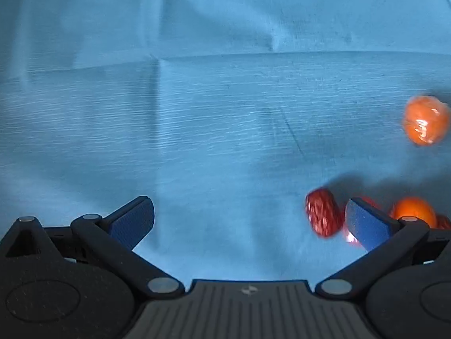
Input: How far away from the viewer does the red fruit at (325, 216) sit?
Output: 173mm.
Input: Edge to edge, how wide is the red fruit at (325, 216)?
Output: 20mm.
